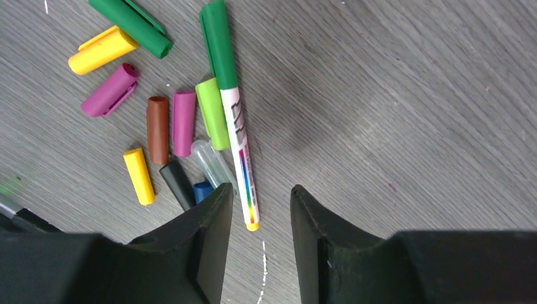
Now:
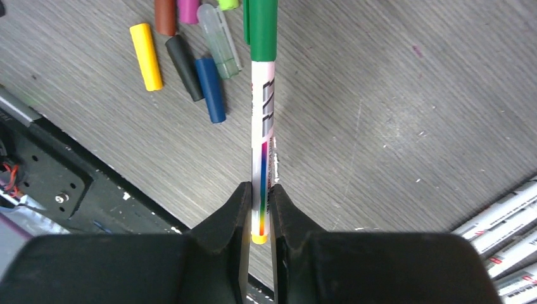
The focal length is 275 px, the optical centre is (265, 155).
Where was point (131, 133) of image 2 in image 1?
[122, 230]
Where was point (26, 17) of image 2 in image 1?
[12, 129]
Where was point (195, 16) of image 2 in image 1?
[189, 150]
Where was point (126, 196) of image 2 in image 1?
hidden
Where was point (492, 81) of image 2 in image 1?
[454, 212]
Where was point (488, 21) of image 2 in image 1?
[451, 171]
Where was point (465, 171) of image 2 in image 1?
hidden
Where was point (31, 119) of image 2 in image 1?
[14, 212]
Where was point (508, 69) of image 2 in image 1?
[466, 205]
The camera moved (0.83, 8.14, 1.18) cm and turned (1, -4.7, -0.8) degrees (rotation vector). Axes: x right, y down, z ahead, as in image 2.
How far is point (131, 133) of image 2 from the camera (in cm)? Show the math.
Match in image 1: (122, 230)
Lens distortion: small
Without the rotation = (122, 230) rotated by (-1, 4.7, 0.8) degrees = (148, 230)
Disparity in y = 230 - 133 = 97 px
Pixels from centre = 230 - 155 = 75 px
Depth = (focal length * move down - pixels from centre * move ahead) / disparity = (275 * 8.14 - 75 * 1.18) / 97 = (2238.5 - 88.5) / 97 = 2150 / 97 = 22.2 cm
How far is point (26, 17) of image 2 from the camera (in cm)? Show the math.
Match in image 1: (12, 129)
Lens distortion: small
Without the rotation = (12, 129) rotated by (-1, 4.7, 0.8) degrees = (51, 132)
Disparity in y = 132 - 17 = 115 px
Pixels from centre = 132 - 155 = -23 px
Depth = (focal length * move down - pixels from centre * move ahead) / disparity = (275 * 8.14 - (-23) * 1.18) / 115 = (2238.5 - (-27.14)) / 115 = 2265.64 / 115 = 19.7 cm
